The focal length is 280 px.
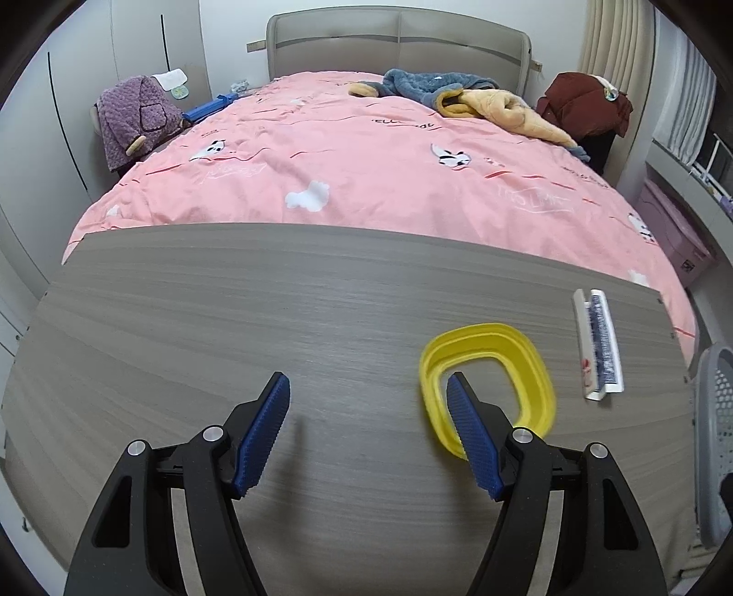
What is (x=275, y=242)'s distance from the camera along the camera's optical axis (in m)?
0.21

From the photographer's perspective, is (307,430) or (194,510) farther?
(307,430)

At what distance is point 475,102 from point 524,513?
102.7cm

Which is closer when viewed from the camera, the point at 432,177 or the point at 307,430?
the point at 307,430

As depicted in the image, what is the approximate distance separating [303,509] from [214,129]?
989 millimetres

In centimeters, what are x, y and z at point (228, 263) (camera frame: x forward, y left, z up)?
(19.8, 10.8, 3.9)

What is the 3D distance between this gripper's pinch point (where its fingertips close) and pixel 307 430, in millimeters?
39

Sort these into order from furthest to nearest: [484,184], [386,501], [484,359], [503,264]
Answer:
1. [484,184]
2. [503,264]
3. [484,359]
4. [386,501]

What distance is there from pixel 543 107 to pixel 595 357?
157.3 cm

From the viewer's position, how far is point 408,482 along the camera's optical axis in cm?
11.7

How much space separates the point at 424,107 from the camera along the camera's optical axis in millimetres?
720

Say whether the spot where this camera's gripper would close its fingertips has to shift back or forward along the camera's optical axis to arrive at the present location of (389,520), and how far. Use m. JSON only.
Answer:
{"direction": "back", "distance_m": 0.025}

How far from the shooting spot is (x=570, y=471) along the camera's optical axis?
61mm

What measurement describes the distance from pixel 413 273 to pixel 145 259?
9.69 inches

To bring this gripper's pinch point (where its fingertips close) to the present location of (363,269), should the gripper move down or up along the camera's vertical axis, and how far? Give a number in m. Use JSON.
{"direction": "up", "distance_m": 0.065}

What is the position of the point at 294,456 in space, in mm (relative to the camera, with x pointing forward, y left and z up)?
(123, 36, -71)

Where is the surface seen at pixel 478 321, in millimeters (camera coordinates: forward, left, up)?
(170, -70, -5)

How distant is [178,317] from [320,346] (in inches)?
4.31

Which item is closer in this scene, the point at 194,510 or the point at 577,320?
the point at 194,510

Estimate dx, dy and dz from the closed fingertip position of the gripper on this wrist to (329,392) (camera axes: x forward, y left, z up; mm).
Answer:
(14, 20, -7)

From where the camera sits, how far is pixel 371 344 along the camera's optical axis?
160mm

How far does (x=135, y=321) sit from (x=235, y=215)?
24.6 centimetres

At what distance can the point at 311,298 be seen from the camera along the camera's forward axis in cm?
17.9

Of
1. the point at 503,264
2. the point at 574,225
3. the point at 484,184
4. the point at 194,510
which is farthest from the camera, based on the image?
the point at 484,184

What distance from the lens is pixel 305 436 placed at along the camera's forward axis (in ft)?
0.43

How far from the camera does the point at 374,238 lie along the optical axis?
0.21 metres

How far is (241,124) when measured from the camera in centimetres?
63.4
